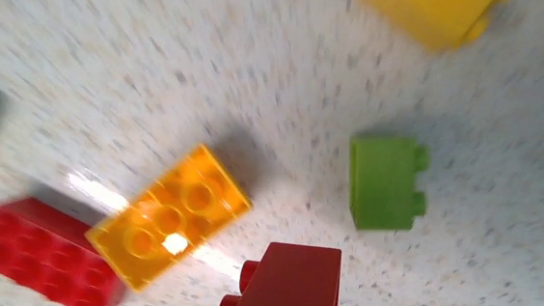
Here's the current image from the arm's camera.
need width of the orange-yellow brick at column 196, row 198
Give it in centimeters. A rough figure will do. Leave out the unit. 3
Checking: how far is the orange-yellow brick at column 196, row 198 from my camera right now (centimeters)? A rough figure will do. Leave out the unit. 15
